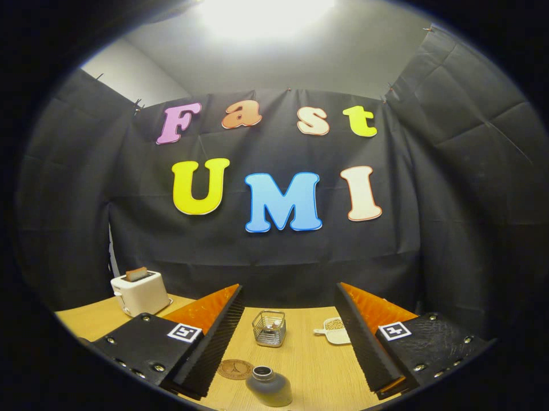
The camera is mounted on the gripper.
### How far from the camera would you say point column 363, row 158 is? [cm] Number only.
83.1

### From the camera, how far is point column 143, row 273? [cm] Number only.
55.4

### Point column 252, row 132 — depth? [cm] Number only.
90.4

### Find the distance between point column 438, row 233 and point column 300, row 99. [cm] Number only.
109.0

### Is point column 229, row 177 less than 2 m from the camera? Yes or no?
yes

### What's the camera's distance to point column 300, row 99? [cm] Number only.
94.5

